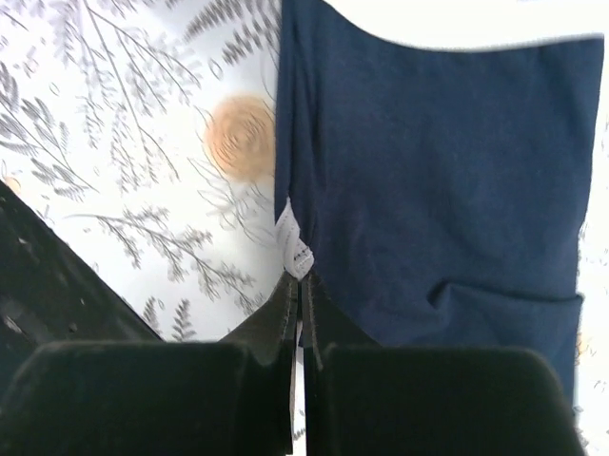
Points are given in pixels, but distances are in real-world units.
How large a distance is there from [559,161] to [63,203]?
0.24 m

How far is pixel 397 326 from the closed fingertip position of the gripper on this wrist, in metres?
0.05

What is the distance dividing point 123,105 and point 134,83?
0.043ft

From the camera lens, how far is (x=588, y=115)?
14.8cm

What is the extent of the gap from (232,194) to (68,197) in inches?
3.72

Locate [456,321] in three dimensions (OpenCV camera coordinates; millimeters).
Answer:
(68, 40, 167)

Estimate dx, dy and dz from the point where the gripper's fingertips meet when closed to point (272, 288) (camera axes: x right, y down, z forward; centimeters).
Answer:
(-1.5, 1.0, 4.4)

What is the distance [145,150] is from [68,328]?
11.8 centimetres

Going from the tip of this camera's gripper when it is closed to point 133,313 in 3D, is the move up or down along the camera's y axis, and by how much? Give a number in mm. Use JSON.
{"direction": "down", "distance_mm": 27}

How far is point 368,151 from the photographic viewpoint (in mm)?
164

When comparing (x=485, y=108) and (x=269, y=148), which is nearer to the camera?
(x=485, y=108)

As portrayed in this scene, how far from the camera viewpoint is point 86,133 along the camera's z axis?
19.5 cm

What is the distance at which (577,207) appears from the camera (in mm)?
155

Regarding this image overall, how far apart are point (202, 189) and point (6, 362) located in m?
0.17

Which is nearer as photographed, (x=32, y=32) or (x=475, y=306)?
(x=475, y=306)

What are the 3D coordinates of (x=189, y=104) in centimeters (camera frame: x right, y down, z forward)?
(-5.7, -6.3, 18.4)

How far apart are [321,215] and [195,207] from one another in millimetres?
68

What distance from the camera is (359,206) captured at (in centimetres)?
16.7

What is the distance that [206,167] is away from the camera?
18.8 cm

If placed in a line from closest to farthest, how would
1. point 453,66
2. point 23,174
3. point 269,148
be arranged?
1. point 453,66
2. point 269,148
3. point 23,174

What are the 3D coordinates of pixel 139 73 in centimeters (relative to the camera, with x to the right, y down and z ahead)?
(-8.3, -7.9, 18.5)

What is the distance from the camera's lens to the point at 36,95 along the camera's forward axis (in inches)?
7.74

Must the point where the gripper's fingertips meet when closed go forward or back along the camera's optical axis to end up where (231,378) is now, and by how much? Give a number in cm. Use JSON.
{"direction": "back", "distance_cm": 11.6}

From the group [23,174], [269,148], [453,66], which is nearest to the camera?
[453,66]

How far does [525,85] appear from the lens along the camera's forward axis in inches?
5.93

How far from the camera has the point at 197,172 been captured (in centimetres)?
18.9

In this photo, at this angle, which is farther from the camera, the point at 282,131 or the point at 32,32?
the point at 32,32
